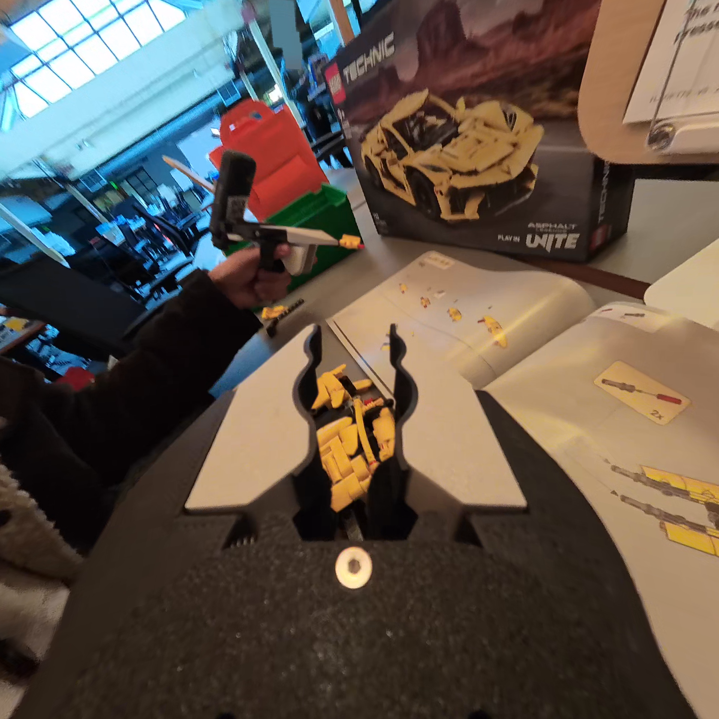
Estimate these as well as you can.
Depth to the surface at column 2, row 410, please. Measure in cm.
Approximately 31.0 centimetres.
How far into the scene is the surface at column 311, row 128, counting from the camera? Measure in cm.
About 368.9 centimetres.
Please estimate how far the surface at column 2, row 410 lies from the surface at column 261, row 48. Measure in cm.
Roughly 708.8 centimetres in a straight line.
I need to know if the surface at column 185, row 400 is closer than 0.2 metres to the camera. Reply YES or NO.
NO
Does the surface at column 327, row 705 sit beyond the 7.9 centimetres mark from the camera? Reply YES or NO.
NO
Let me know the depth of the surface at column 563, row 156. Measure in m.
Roughly 0.264 metres from the viewpoint.
